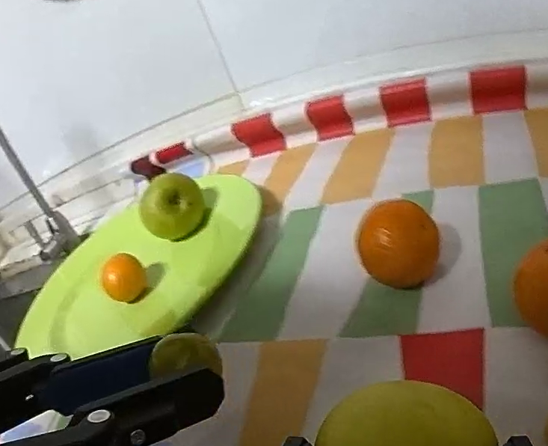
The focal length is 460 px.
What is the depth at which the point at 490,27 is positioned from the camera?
0.316 meters

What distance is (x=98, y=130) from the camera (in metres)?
0.511

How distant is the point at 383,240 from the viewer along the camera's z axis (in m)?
0.200

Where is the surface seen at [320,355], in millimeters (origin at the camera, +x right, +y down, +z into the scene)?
(20, 59, 200)

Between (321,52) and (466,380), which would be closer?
(466,380)

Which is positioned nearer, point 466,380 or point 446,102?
point 466,380

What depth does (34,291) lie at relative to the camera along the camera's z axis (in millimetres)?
512

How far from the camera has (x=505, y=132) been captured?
0.300 m

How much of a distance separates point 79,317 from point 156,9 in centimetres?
27.9

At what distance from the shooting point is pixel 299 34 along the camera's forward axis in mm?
378

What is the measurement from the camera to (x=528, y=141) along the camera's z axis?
0.921ft

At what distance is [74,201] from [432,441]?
1.882ft

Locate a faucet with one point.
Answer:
(14, 151)

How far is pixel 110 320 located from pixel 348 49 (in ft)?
0.915

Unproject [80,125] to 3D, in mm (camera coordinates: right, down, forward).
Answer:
(-237, -124, 513)

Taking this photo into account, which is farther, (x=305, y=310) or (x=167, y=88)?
(x=167, y=88)

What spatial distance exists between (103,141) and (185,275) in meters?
0.291

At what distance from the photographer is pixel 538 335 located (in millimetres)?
156
